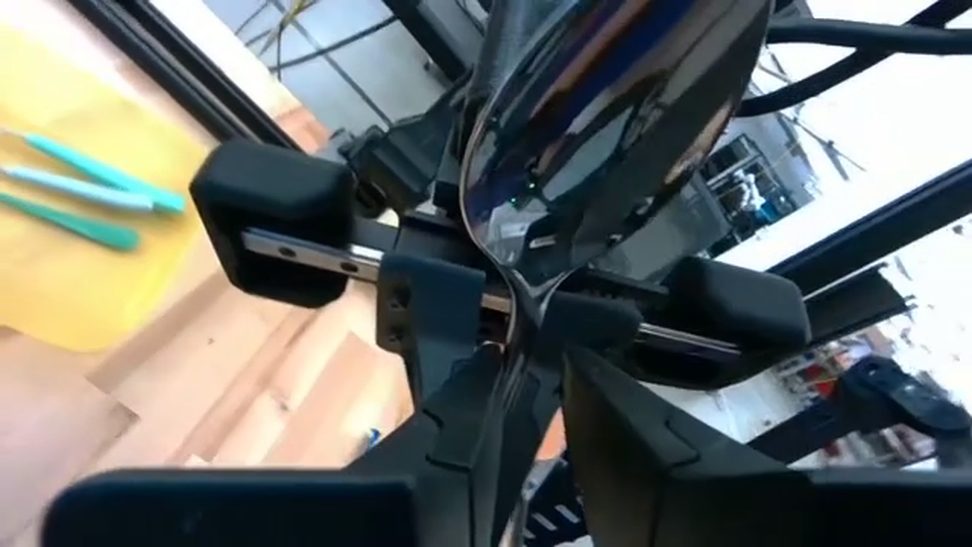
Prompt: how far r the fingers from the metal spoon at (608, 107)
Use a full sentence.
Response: The gap between the jaw tips and the metal spoon at (608, 107) is about 5.6 cm.

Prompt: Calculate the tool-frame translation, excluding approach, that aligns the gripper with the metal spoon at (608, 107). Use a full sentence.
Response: The sideways and vertical offset from the gripper's axis to the metal spoon at (608, 107) is 1.4 cm to the right and 5.4 cm up.

